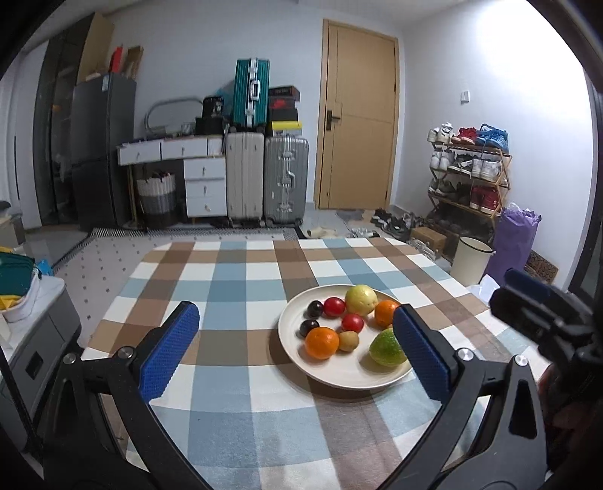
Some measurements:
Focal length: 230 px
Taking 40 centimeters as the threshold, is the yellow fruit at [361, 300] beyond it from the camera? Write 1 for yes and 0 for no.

0

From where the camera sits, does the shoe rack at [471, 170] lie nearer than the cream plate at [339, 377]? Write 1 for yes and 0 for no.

0

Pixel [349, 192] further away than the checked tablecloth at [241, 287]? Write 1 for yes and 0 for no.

1

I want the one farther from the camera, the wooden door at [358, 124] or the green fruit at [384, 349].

The wooden door.

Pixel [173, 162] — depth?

1821 millimeters.

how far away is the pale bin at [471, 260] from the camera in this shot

1033 millimeters.

